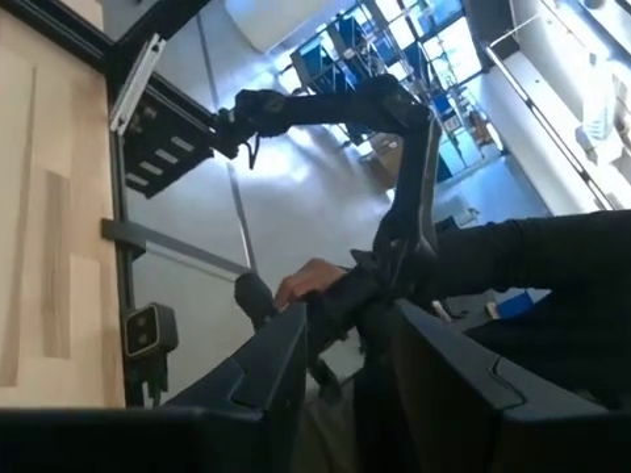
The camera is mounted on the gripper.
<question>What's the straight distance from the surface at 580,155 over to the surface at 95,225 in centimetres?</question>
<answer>502 centimeters</answer>
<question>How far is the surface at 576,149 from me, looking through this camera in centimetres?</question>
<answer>443 centimeters</answer>
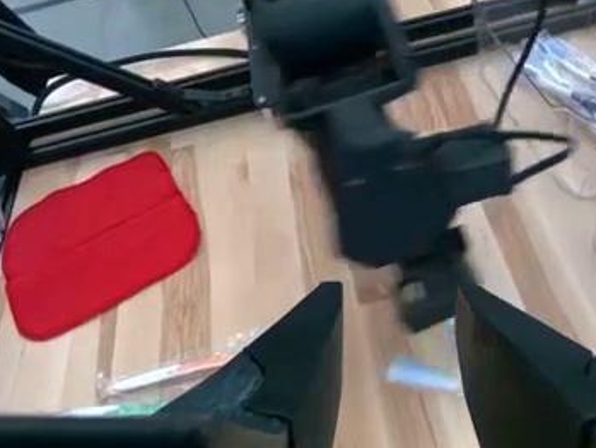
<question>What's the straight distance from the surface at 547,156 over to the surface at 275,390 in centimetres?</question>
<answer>51 centimeters</answer>
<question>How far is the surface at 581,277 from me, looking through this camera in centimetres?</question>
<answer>44 centimeters</answer>
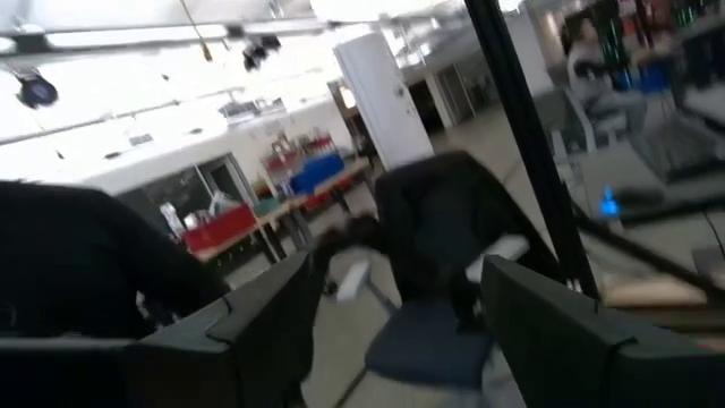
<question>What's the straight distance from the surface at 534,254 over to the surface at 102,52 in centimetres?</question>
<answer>242 centimeters</answer>
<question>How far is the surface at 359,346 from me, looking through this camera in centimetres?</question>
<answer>256 centimeters</answer>
